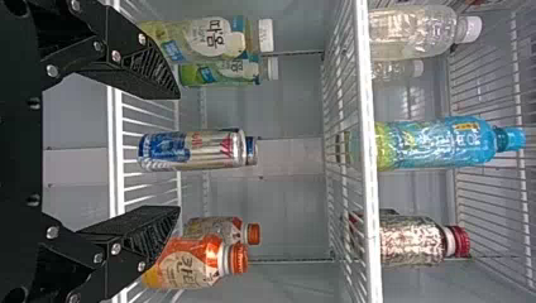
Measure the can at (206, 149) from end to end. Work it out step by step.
Actual span ≈ 13.8 cm
Opposite edges: (137, 153), (245, 147)
Apparent span = √((245 - 137)² + (153 - 147)²) = 108 px
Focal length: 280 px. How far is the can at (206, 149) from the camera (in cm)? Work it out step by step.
Depth = focal length · actual span / apparent span = 280 · 13.8 / 108 = 35.8 cm
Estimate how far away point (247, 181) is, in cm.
64.5
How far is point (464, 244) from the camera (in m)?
0.339
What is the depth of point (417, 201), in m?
0.625
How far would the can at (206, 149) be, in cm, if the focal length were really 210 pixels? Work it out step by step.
Depth = focal length · actual span / apparent span = 210 · 13.8 / 108 = 26.8 cm
